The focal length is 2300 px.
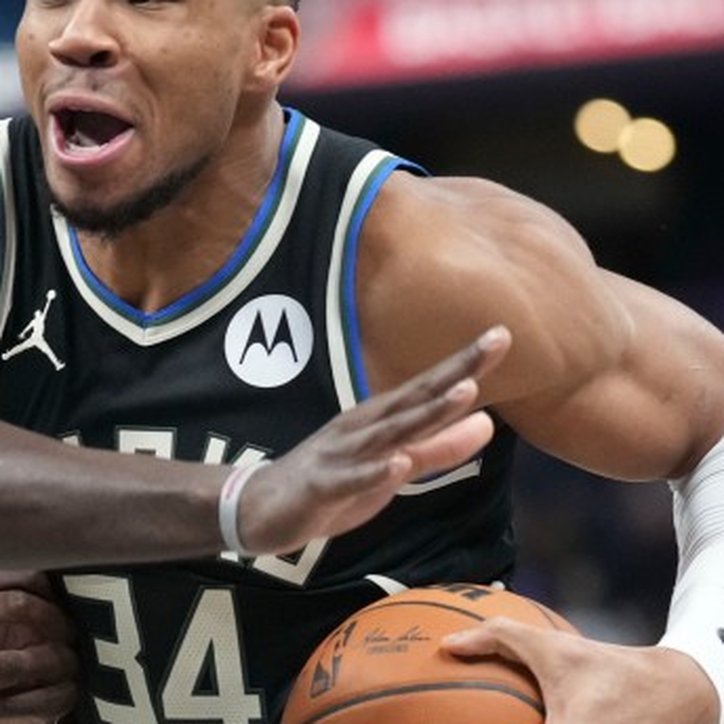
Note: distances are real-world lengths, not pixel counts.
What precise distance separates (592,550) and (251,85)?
7.82 m

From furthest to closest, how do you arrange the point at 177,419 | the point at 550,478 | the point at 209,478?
the point at 550,478, the point at 177,419, the point at 209,478

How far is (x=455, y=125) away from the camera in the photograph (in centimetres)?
1306

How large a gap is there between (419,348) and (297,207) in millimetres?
292

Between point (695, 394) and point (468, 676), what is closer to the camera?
point (468, 676)

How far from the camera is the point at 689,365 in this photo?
3.49 m

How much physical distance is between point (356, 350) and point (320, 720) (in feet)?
1.75

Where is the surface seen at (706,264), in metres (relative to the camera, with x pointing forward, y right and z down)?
(12.95, 1.91, -0.54)

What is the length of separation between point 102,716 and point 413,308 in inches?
31.2

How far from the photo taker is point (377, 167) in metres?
3.31

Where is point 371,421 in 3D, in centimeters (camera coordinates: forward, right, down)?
(267, 1, 7)

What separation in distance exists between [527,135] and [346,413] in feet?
34.6

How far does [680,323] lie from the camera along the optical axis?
11.5ft

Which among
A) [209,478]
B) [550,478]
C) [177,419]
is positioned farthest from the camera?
[550,478]

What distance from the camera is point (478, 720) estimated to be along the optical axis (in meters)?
2.93

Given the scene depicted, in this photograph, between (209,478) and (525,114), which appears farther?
(525,114)

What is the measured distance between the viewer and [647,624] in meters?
10.5

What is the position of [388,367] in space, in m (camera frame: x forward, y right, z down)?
(3.22, 0.04, 0.01)

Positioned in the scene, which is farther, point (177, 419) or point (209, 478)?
point (177, 419)

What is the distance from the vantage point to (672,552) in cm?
1081

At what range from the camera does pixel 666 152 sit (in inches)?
513

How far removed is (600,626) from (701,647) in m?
6.88

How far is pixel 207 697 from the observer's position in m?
3.28
